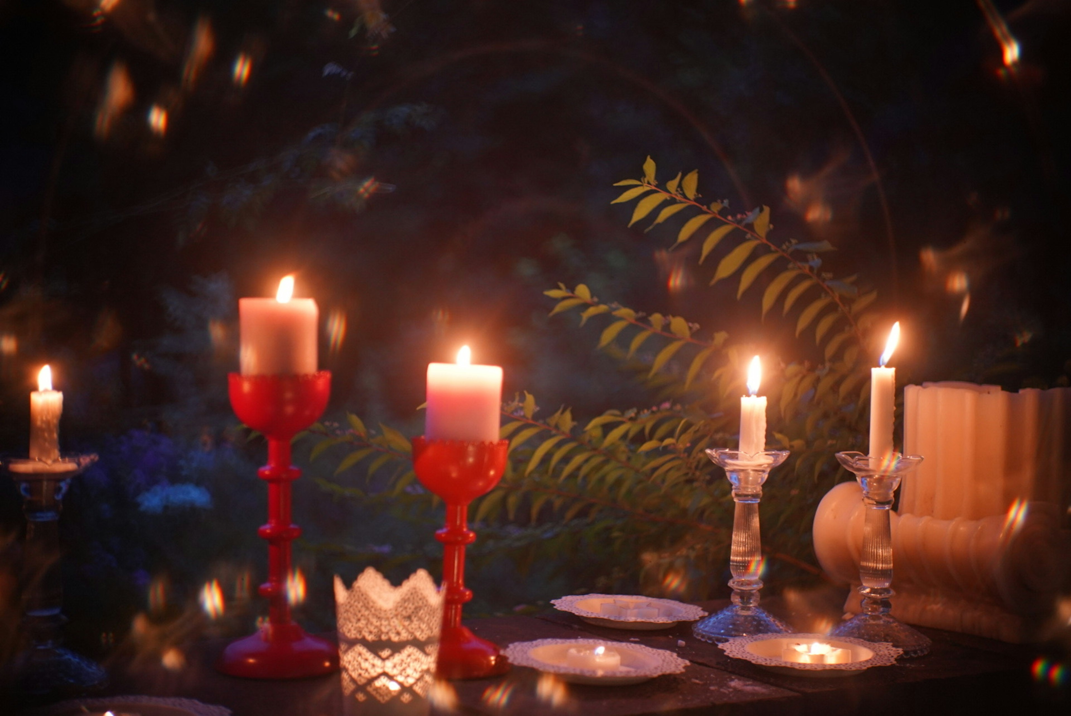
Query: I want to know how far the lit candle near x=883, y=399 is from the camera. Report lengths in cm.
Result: 139.3 centimetres
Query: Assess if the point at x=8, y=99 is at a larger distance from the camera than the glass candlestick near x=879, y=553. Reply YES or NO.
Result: YES
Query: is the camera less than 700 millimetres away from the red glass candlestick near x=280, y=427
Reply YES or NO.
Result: NO
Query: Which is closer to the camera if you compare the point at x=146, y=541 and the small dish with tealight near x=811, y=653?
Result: the small dish with tealight near x=811, y=653
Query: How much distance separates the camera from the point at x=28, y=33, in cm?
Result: 171.4 centimetres
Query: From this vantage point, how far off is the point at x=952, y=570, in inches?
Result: 57.9 inches
